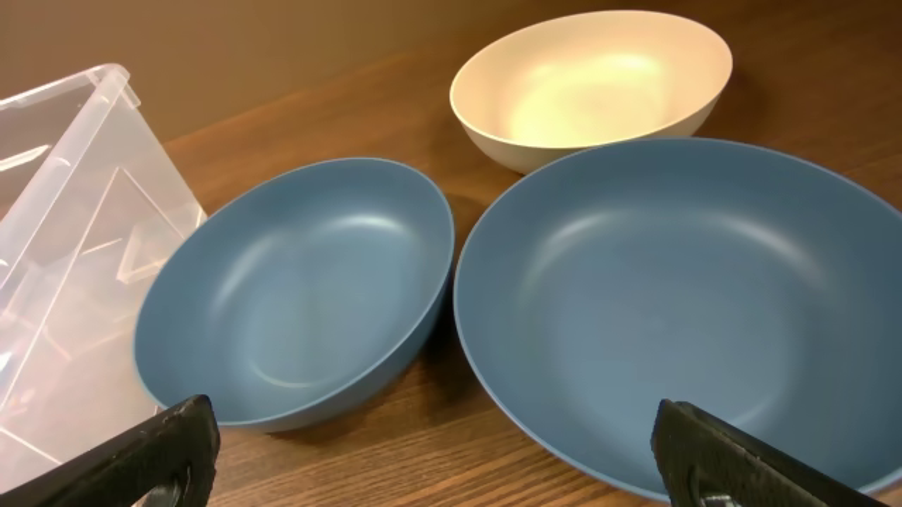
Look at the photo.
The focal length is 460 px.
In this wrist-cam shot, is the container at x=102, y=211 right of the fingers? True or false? False
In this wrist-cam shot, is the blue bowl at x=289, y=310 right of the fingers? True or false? False
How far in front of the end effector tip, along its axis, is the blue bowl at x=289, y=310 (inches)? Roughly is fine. 8 inches
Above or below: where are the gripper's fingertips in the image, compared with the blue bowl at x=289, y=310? Below
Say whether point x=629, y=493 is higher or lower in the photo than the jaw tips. Lower
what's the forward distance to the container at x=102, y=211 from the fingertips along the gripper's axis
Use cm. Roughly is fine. 19 centimetres
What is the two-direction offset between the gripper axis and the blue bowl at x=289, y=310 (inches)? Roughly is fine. Left: 4 inches, then down: 4 inches
